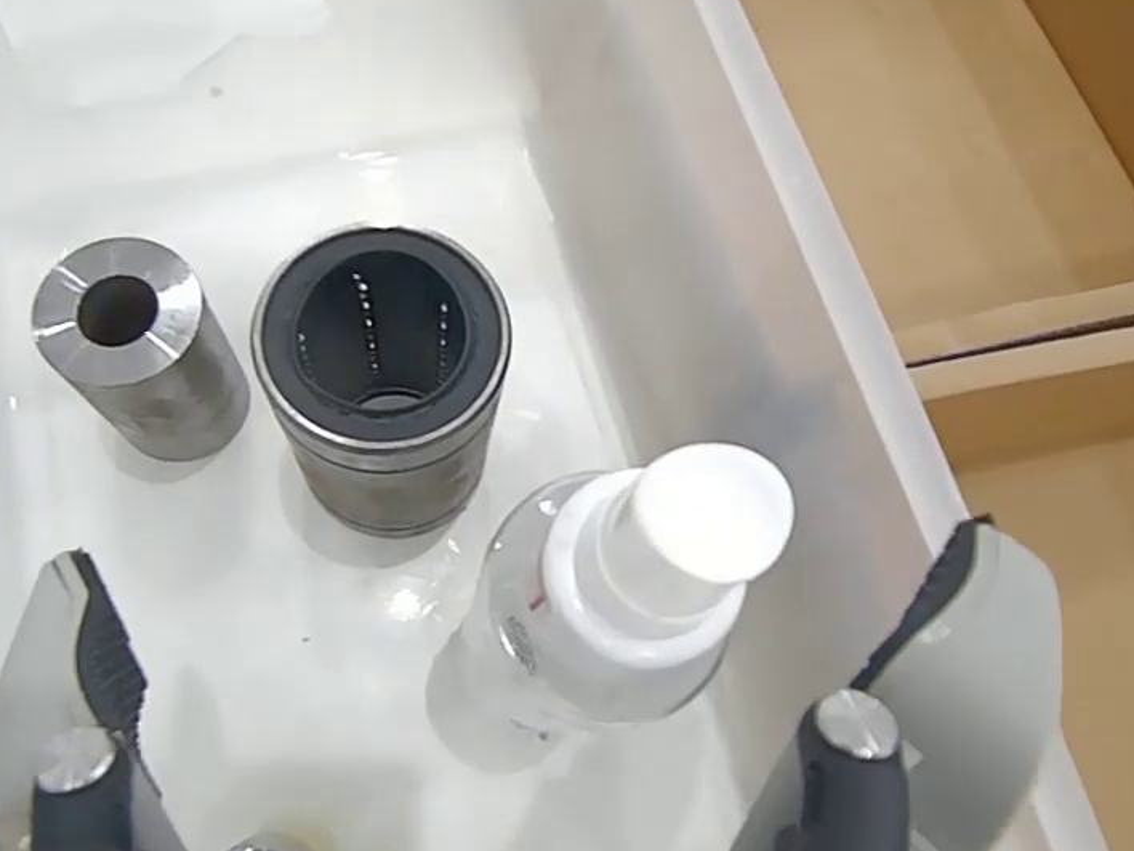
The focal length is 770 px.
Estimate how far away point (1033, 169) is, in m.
0.259
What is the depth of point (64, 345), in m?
0.166
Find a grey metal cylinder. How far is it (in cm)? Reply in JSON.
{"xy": [122, 318], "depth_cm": 17.7}
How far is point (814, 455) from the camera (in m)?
0.144
